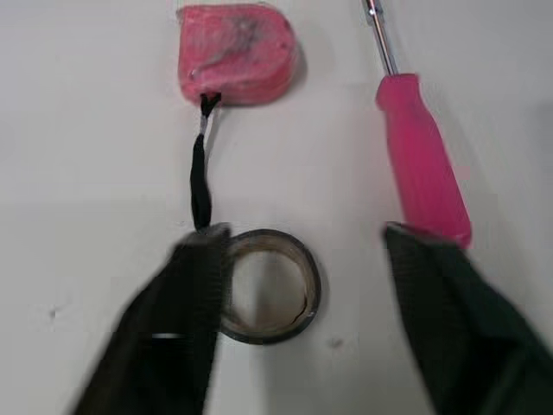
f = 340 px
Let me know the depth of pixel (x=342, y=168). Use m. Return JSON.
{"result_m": 0.145}
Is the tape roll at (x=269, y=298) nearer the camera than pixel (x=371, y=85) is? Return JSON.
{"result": true}
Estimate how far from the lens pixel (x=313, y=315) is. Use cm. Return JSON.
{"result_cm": 11.1}
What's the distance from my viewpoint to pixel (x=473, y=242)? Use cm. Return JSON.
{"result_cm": 12.9}
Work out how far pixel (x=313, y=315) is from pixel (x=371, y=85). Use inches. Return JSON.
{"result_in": 4.7}
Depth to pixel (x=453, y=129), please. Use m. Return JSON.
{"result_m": 0.154}
